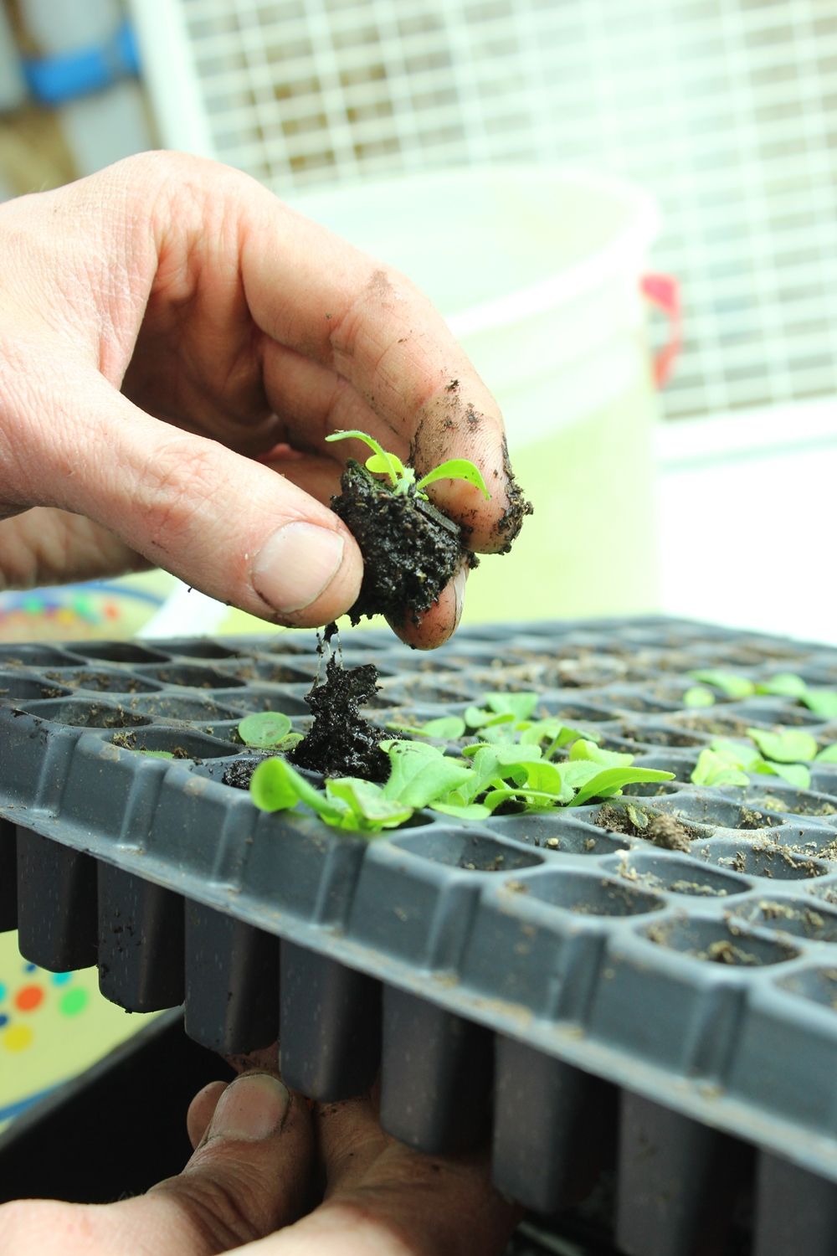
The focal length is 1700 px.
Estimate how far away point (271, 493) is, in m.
0.621
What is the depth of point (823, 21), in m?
1.413
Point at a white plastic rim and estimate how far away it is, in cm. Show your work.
Position in the image: (490, 185)
Edge pixels: (289, 200), (650, 245)
Size in the image = sqrt((650 - 289)^2 + (245 - 200)^2) = 364 px
Real size ≈ 27.0 cm
Depth = focal length * real size / size in the image = 1700 * 27.0 / 364 = 126.1 cm
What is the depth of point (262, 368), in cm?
85.3
